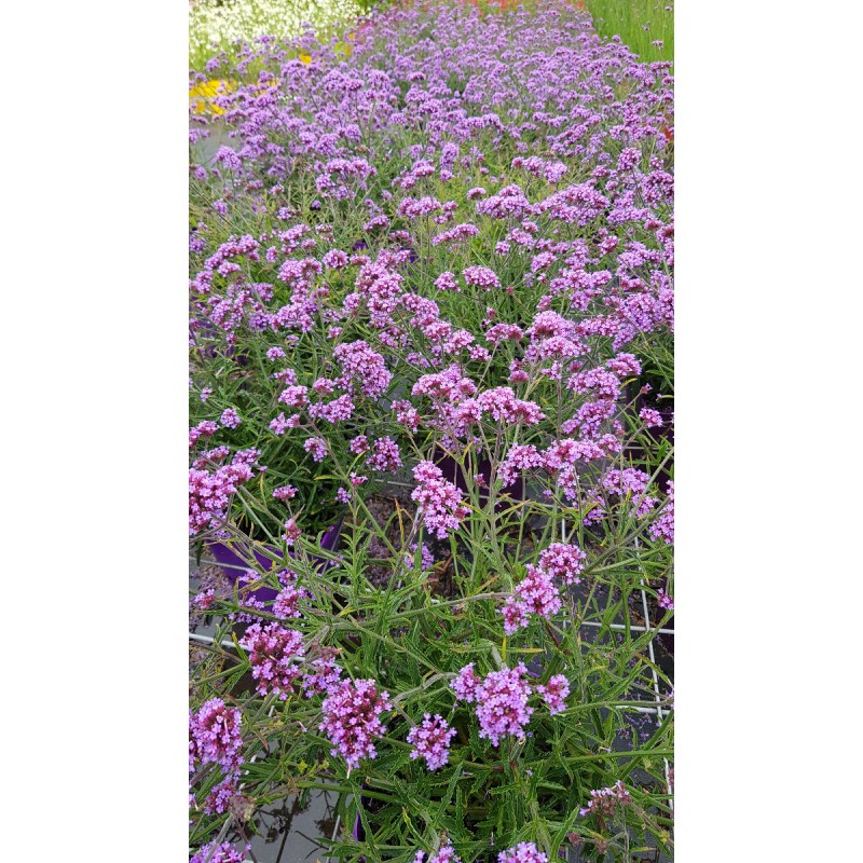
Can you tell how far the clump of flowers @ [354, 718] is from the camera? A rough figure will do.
Roughly 53 cm.
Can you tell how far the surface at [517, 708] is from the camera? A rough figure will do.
Roughly 53 cm.
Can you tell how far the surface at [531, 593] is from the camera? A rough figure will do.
Roughly 56 cm.
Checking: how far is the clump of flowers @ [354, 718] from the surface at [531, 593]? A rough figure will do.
Just about 13 cm.
